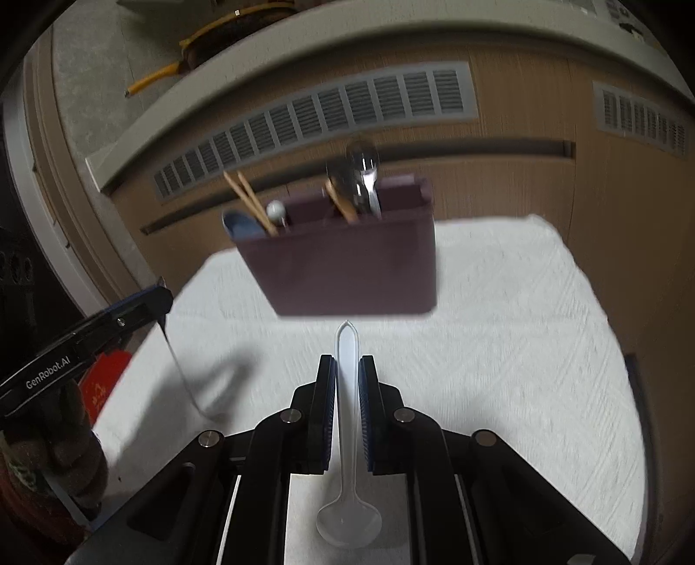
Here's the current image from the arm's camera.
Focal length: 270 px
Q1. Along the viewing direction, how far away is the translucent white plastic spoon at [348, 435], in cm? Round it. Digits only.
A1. 12

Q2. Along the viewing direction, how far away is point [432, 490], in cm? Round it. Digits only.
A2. 5

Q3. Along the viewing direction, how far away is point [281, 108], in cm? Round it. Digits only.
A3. 30

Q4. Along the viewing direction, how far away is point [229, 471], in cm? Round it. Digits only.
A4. 6

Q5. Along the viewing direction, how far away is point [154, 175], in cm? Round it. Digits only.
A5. 40

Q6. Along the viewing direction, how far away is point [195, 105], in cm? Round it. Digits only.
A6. 28

